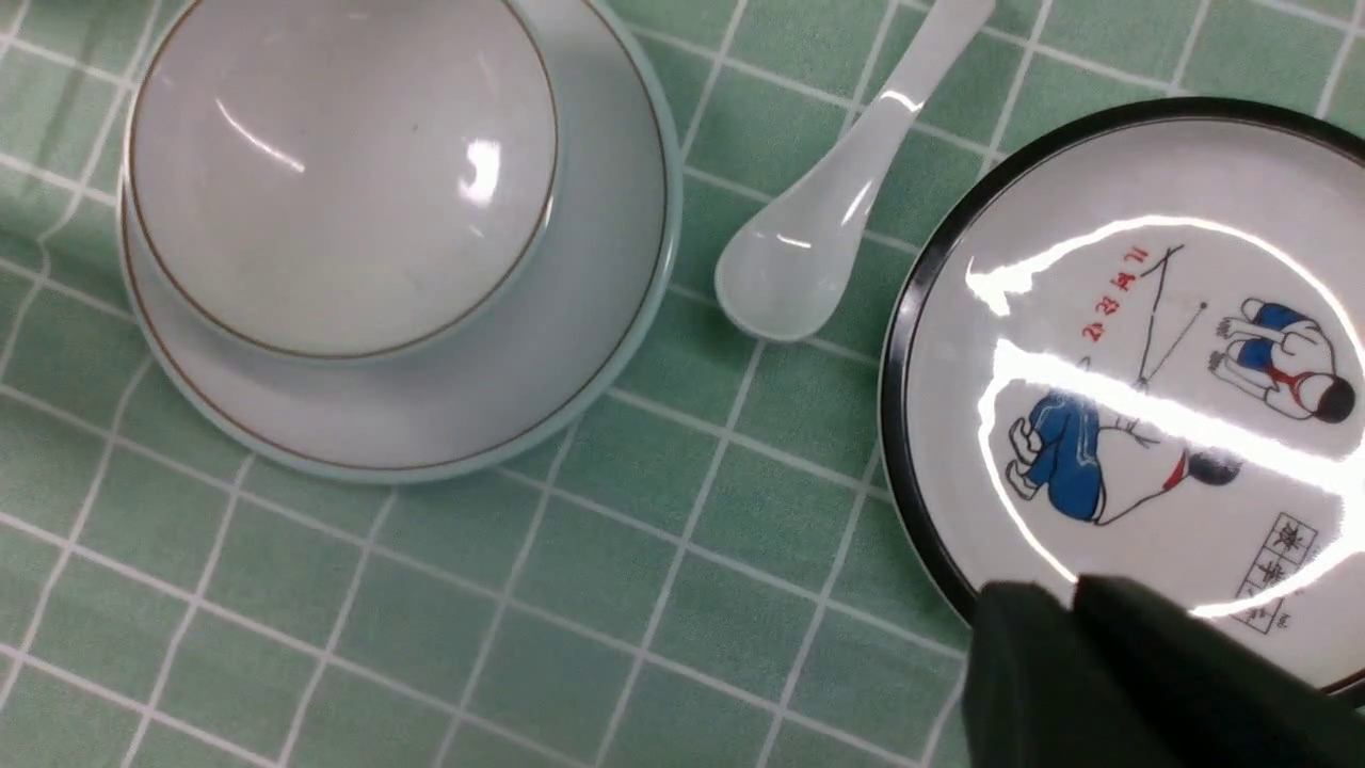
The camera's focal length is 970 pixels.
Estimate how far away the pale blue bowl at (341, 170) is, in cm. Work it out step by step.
Physical size: about 12.8 cm
Opposite edges: (129, 181), (561, 181)
Size in pixels = 561 - 129 = 432 px
Depth = focal length * physical size / size in pixels = 970 * 12.8 / 432 = 28.7 cm
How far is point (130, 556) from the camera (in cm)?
32.2
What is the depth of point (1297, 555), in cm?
30.4
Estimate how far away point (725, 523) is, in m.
0.315
